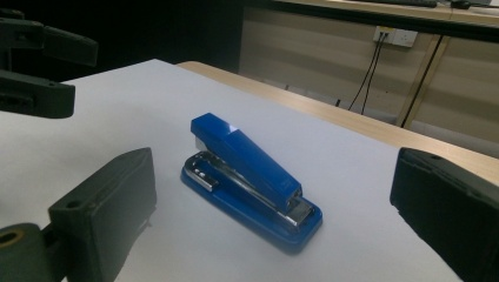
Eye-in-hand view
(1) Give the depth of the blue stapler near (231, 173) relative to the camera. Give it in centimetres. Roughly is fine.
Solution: 22 centimetres
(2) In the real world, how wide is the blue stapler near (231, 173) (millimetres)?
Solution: 58 millimetres
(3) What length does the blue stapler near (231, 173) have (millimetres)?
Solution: 128 millimetres
